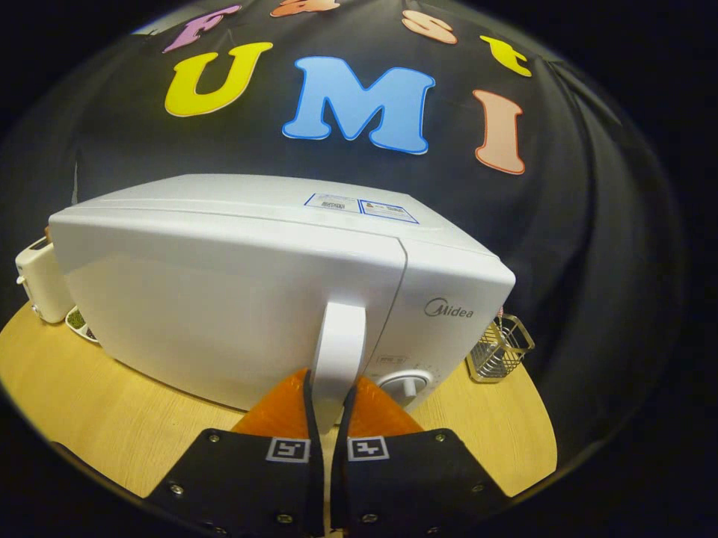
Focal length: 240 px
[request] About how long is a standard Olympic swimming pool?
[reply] A standard Olympic swimming pool is 50 metres long.
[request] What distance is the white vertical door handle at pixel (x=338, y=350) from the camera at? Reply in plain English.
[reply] 10.3 centimetres.
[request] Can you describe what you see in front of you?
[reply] A white microwave takes up most of the view, with my gripper's orange fingers at its door handle. A wire basket stands to its right and a pale appliance sits to its left. Behind it, colourful cut-out letters are fixed to a dark curtain.
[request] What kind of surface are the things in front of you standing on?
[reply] They are standing on a light, wood-coloured tabletop.
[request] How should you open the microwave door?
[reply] Grip the handle and pull gently.
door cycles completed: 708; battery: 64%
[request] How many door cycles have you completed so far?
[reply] I have completed 708 door cycles.
